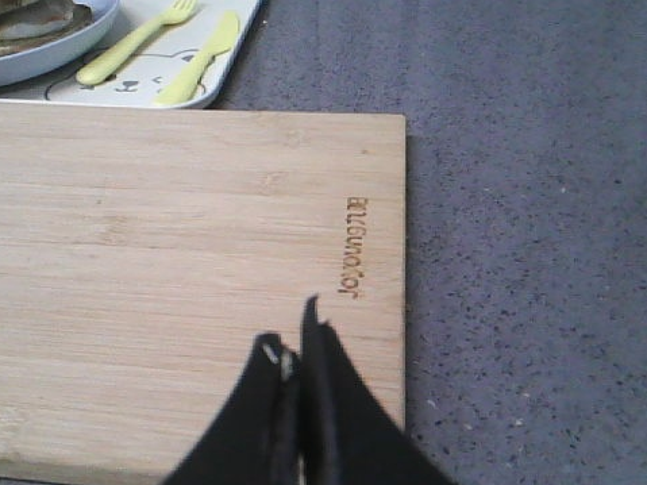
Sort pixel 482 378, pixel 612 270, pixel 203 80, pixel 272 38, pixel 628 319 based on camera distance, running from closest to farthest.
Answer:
pixel 482 378 → pixel 628 319 → pixel 612 270 → pixel 203 80 → pixel 272 38

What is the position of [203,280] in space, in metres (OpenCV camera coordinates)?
(-0.054, 0.017, 0.298)

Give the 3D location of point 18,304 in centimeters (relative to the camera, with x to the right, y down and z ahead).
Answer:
(-13.4, 2.7, 28.9)

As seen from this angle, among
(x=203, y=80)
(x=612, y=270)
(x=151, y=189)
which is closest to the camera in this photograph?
(x=612, y=270)

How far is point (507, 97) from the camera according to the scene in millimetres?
447

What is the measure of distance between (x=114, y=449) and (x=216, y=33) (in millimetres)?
367

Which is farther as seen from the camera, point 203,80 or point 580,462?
point 203,80

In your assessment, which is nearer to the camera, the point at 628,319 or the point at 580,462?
the point at 580,462

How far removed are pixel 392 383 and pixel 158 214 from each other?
149mm

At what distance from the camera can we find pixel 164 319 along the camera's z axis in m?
0.28

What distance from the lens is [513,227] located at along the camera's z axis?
1.140 ft

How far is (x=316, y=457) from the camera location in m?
0.09

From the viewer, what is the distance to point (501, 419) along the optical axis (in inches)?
10.41

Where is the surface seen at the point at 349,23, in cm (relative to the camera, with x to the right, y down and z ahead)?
(2.1, -18.1, 54.4)

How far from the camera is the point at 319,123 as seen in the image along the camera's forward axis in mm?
395

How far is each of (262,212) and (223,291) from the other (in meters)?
0.06

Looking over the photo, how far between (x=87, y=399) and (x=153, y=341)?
0.03 metres

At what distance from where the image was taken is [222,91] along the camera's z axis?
46.2 centimetres

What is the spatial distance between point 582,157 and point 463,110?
0.08 m

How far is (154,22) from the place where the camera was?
52.5 cm

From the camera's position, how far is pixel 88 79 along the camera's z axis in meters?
0.46

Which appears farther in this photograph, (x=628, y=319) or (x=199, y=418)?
(x=628, y=319)

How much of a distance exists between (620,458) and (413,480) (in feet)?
0.69
